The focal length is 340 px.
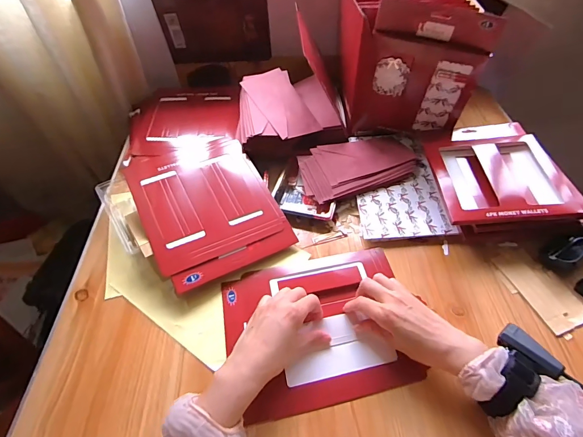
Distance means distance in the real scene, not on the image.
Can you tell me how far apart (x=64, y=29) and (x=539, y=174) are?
91.9cm

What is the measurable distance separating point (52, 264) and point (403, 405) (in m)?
0.960

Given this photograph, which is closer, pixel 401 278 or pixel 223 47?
pixel 401 278

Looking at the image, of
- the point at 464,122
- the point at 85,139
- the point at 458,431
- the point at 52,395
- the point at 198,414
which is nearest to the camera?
the point at 198,414

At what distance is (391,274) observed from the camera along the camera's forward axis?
0.512m

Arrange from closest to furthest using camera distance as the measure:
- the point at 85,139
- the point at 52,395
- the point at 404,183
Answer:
the point at 52,395, the point at 404,183, the point at 85,139

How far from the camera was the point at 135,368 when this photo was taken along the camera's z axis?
0.447 meters

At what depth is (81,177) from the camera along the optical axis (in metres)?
0.980

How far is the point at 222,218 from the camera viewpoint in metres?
0.554

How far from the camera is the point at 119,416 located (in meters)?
0.413

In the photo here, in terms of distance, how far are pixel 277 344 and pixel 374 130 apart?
48.4 centimetres

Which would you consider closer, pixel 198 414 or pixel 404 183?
pixel 198 414

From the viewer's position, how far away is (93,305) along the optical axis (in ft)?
1.657

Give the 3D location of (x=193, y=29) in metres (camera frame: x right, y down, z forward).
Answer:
(-0.213, -0.417, 0.765)

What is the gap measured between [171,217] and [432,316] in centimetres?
40.7

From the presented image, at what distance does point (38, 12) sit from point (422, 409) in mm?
881

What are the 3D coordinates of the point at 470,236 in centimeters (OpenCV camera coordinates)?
(29.5, 3.0, 54.0)

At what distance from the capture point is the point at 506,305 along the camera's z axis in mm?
470

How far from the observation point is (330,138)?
0.629 m

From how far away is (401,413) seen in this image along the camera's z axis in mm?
394

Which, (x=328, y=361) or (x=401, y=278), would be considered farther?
(x=401, y=278)

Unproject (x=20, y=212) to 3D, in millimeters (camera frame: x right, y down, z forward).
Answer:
(-790, -17, 1051)

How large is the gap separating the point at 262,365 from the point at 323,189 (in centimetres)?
31.2
